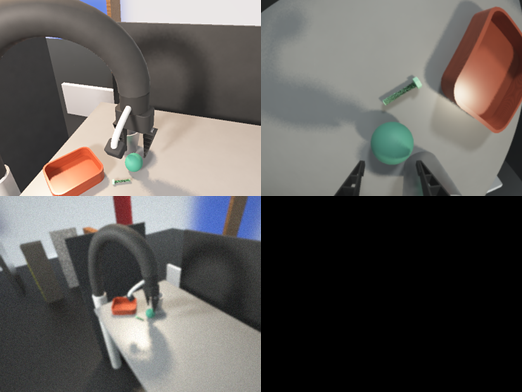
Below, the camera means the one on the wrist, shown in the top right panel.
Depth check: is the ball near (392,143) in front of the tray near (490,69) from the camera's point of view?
Yep.
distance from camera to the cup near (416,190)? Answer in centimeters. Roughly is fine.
That's 13 centimeters.
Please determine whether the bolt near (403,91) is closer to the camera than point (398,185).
Yep.
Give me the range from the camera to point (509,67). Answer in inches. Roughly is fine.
Maybe 6 inches.
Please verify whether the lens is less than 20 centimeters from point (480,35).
Yep.
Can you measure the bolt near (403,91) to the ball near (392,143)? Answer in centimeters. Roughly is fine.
Around 6 centimeters, point to point.
